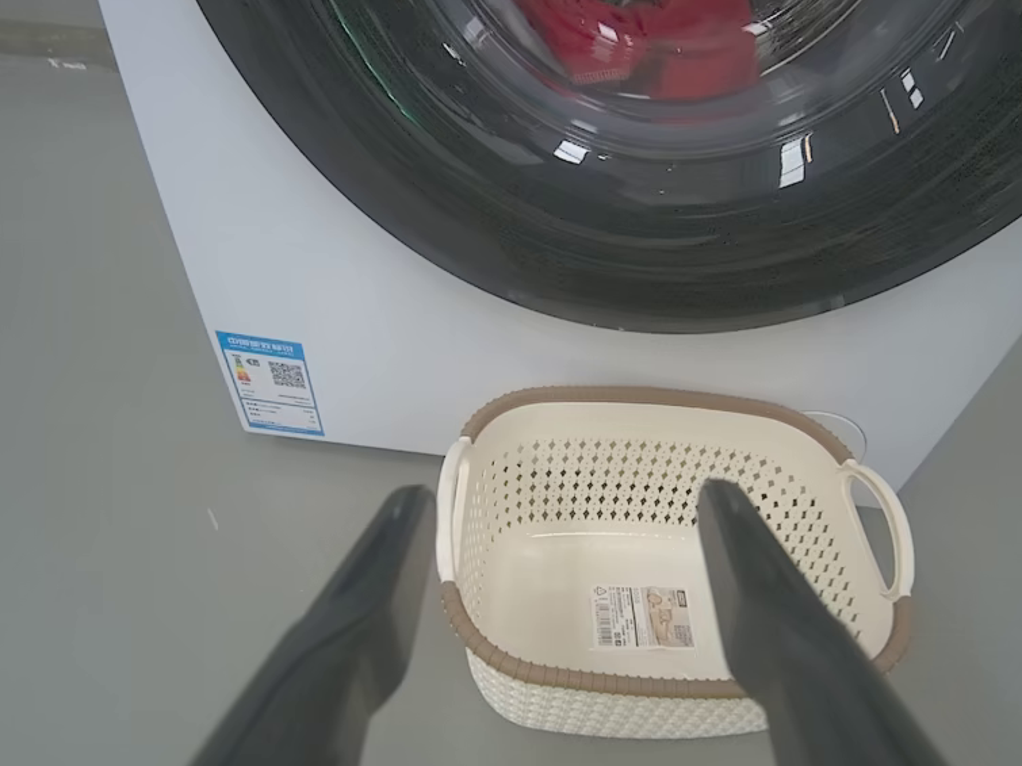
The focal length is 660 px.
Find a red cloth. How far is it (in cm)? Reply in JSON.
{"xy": [681, 31], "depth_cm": 40.9}
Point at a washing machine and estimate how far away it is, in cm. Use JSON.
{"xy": [705, 156], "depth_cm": 38.2}
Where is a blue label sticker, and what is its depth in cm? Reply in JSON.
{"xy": [267, 363], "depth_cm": 52.7}
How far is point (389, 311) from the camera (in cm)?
48.1
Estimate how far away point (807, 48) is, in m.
0.39
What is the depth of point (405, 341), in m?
0.50
